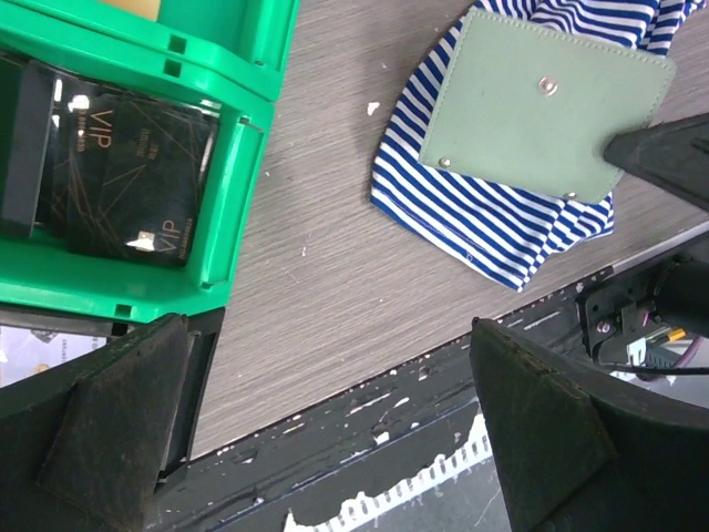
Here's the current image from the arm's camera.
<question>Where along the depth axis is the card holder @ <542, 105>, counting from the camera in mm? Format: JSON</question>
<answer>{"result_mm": 243}</answer>
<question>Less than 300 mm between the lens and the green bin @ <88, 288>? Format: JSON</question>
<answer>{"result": true}</answer>
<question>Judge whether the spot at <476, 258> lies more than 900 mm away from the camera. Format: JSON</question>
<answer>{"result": false}</answer>
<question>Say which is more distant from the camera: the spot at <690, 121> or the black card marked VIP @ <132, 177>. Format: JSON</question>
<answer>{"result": "black card marked VIP @ <132, 177>"}</answer>
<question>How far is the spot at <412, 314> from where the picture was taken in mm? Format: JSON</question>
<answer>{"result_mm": 370}</answer>
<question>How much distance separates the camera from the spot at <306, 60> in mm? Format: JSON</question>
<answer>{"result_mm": 295}</answer>
